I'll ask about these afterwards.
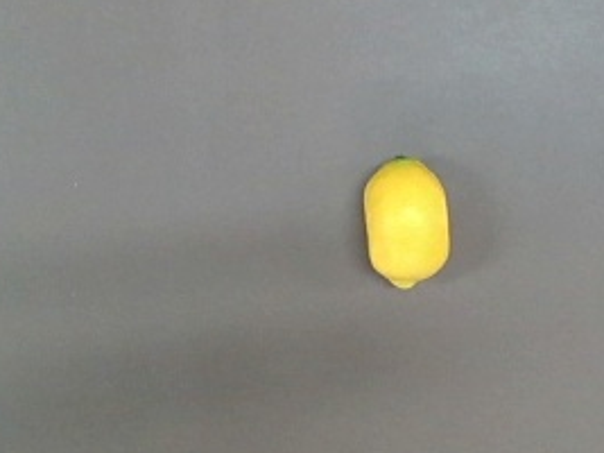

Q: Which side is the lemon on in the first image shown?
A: right
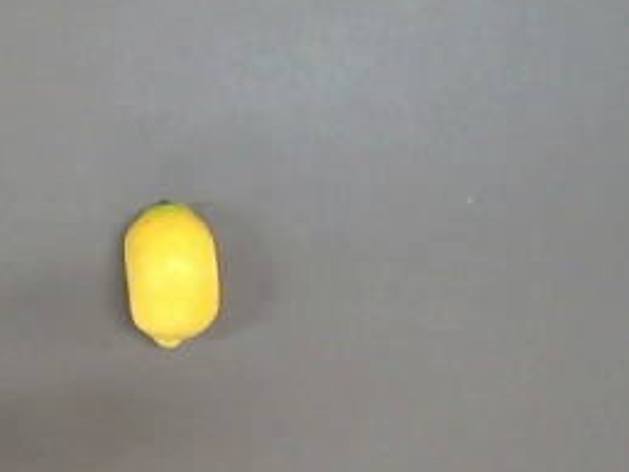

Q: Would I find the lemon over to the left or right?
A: left
